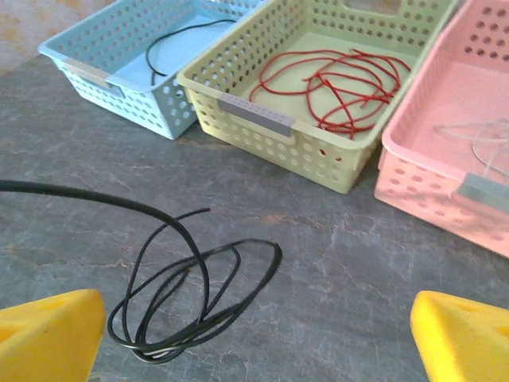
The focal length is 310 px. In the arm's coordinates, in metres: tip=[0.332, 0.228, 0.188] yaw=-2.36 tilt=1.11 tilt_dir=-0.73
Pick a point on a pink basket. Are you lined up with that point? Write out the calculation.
Pink basket: pixel (429, 200)
Where the gripper would land if it went straight down: (283, 376)
Error right in the image ≈ 0.132 m
Error up in the image ≈ 0.123 m
Image right, in the arm's axes = (cos(yaw), sin(yaw)) = (cos(-2.36), sin(-2.36)) = (-0.710, -0.704)
Image up, in the arm's axes = (-sin(yaw), cos(yaw)) = (0.704, -0.710)
Move = error right × image right + error up × image up = 0.132 × (-0.710, -0.704) + 0.123 × (0.704, -0.710) = (-0.007, -0.180) m
Target = tip + move = (0.332, 0.228) + (-0.007, -0.180) = (0.325, 0.048) m
Length of the move = √((-0.007)² + (-0.180)²) = 0.180 m
Lined up (within 0.02 m)? 0.180 ≥ 0.02, so no
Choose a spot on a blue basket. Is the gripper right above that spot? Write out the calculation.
Blue basket: pixel (152, 107)
Where the gripper would land if it went straight down: (283, 376)
Error right in the image ≈ -0.128 m
Error up in the image ≈ 0.248 m
Image right, in the arm's axes = (cos(yaw), sin(yaw)) = (cos(-2.36), sin(-2.36)) = (-0.710, -0.704)
Image up, in the arm's axes = (-sin(yaw), cos(yaw)) = (0.704, -0.710)
Move = error right × image right + error up × image up = -0.128 × (-0.710, -0.704) + 0.248 × (0.704, -0.710) = (0.265, -0.086) m
Target = tip + move = (0.332, 0.228) + (0.265, -0.086) = (0.597, 0.142) m
Length of the move = √(0.265² + (-0.086)²) = 0.279 m
Lined up (within 0.02 m)? 0.279 ≥ 0.02, so no
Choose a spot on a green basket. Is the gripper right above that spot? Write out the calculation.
Green basket: pixel (270, 143)
Where the gripper would land if it went straight down: (283, 376)
Error right in the image ≈ -0.001 m
Error up in the image ≈ 0.199 m
Image right, in the arm's axes = (cos(yaw), sin(yaw)) = (cos(-2.36), sin(-2.36)) = (-0.710, -0.704)
Image up, in the arm's axes = (-sin(yaw), cos(yaw)) = (0.704, -0.710)
Move = error right × image right + error up × image up = -0.001 × (-0.710, -0.704) + 0.199 × (0.704, -0.710) = (0.141, -0.141) m
Target = tip + move = (0.332, 0.228) + (0.141, -0.141) = (0.473, 0.087) m
Length of the move = √(0.141² + (-0.141)²) = 0.199 m
Lined up (within 0.02 m)? 0.199 ≥ 0.02, so no
